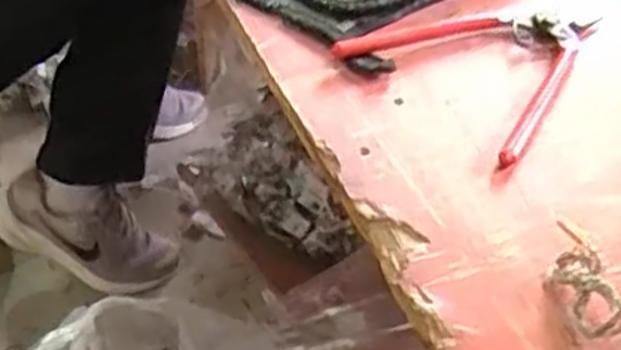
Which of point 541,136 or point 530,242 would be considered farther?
point 541,136

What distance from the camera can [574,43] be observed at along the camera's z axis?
1.687 feet

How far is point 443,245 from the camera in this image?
1.291 ft

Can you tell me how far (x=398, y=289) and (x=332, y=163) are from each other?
86 millimetres

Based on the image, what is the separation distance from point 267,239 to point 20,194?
0.342 metres

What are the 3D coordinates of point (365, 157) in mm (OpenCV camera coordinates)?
(26, -8, 437)

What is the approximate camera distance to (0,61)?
2.944 feet

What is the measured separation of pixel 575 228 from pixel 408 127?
0.100m

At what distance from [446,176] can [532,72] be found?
0.339 feet

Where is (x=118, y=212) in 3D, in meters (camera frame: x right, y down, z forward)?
(-0.239, 0.046, 1.030)

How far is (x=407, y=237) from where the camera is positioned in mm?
397

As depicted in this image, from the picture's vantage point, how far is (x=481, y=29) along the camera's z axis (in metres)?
0.530

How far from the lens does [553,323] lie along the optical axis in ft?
1.182

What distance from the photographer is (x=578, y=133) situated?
456 millimetres

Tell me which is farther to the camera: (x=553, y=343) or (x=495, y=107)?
(x=495, y=107)

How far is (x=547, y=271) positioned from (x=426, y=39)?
0.189m

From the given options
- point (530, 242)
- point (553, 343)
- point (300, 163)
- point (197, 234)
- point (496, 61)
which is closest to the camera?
point (553, 343)

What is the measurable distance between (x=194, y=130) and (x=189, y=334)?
2.094 ft

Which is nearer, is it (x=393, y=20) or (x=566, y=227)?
(x=566, y=227)

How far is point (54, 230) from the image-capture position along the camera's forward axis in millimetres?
991

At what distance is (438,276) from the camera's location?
0.379 meters

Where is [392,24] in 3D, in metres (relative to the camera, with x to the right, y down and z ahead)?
(0.046, -0.088, 0.523)

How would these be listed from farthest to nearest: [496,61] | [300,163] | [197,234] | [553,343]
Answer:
[197,234] → [300,163] → [496,61] → [553,343]
